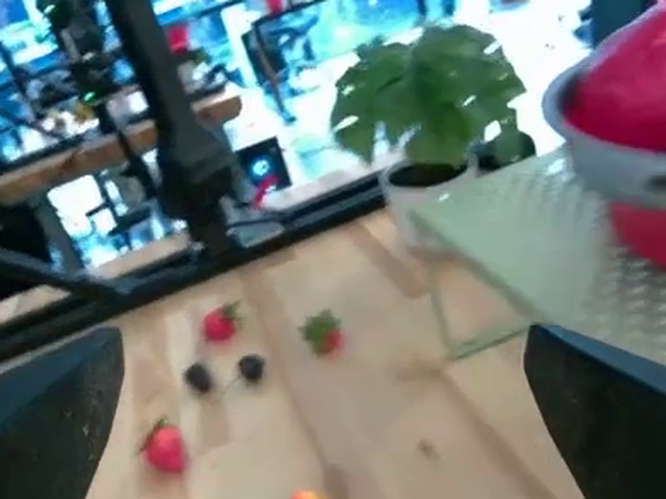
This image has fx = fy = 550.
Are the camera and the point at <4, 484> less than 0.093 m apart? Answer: Yes
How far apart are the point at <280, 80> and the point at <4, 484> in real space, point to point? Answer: About 4.837 m
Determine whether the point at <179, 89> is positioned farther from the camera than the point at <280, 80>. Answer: No
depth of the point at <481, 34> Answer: About 0.503 m
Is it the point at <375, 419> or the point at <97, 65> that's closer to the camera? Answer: The point at <375, 419>
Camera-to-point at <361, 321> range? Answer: About 0.533 m
